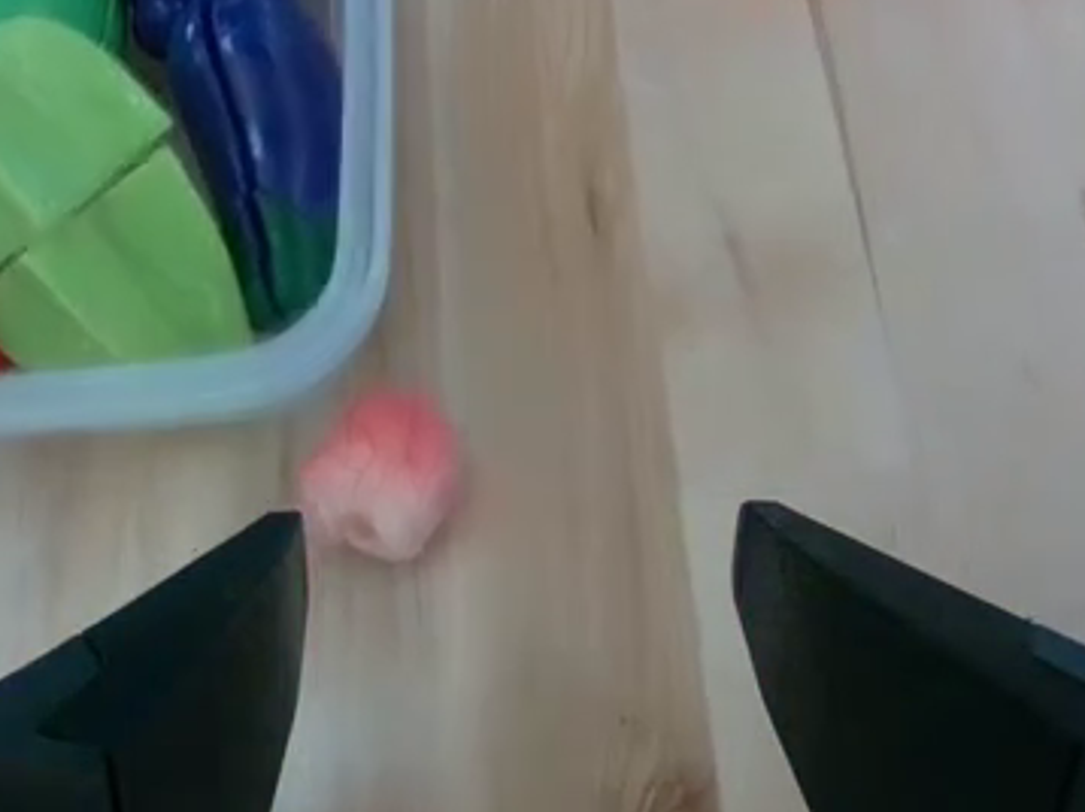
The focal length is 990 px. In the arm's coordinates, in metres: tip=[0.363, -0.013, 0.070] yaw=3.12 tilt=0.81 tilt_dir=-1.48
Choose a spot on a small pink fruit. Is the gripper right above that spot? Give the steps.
Small pink fruit: pixel (380, 477)
Going straight down, the gripper lands at: (532, 671)
Offset right in the picture ≈ -0.025 m
Offset up in the picture ≈ 0.029 m
Picture right, in the arm's axes = (cos(yaw), sin(yaw)) = (cos(3.12), sin(3.12)) = (-1.000, 0.022)
Picture up, in the arm's axes = (-sin(yaw), cos(yaw)) = (-0.022, -1.000)
Move = offset right * picture right + offset up * picture up = -0.025 * (-1.000, 0.022) + 0.029 * (-0.022, -1.000) = (0.024, -0.030) m
Target = tip + move = (0.363, -0.013) + (0.024, -0.030) = (0.387, -0.043) m
Distance to move = sqrt(0.024^2 + (-0.030)^2) = 0.038 m
Lined up (within 0.02 m)? 0.038 >= 0.02, so no
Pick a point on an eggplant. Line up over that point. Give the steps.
Eggplant: pixel (259, 128)
Going straight down, the gripper lands at: (532, 671)
Offset right in the picture ≈ -0.047 m
Offset up in the picture ≈ 0.095 m
Picture right, in the arm's axes = (cos(yaw), sin(yaw)) = (cos(3.12), sin(3.12)) = (-1.000, 0.022)
Picture up, in the arm's axes = (-sin(yaw), cos(yaw)) = (-0.022, -1.000)
Move = offset right * picture right + offset up * picture up = -0.047 * (-1.000, 0.022) + 0.095 * (-0.022, -1.000) = (0.045, -0.096) m
Target = tip + move = (0.363, -0.013) + (0.045, -0.096) = (0.408, -0.109) m
Distance to move = sqrt(0.045^2 + (-0.096)^2) = 0.106 m
Lined up already (within 0.02 m)? 0.106 >= 0.02, so no
